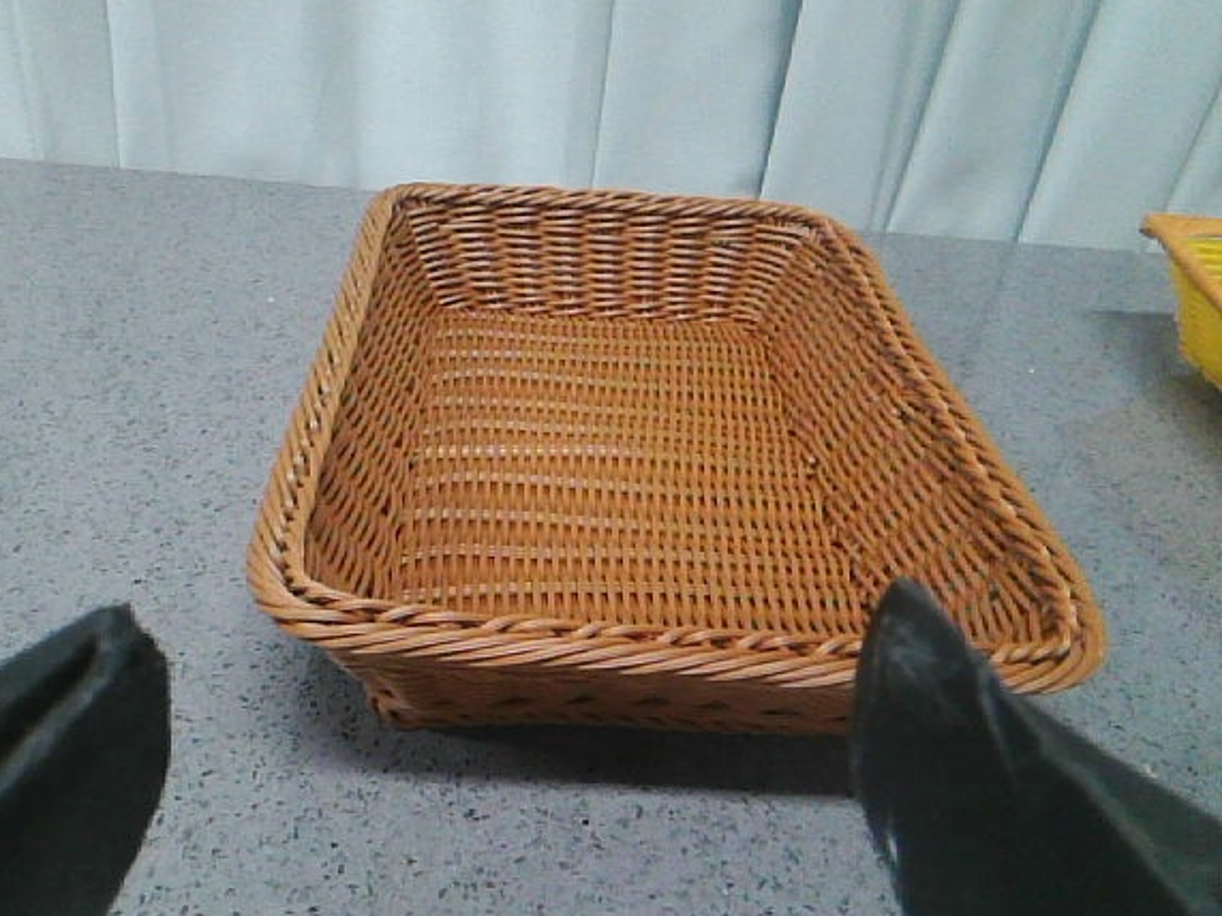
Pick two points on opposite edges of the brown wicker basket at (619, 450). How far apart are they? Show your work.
Physical size ≈ 24.2 cm
Opposite edges: (280, 453), (1001, 463)
Size in pixels = sqrt((1001 - 280)^2 + (463 - 453)^2) = 721 px
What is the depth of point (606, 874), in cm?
29.0
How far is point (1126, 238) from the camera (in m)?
0.744
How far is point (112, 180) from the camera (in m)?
0.681
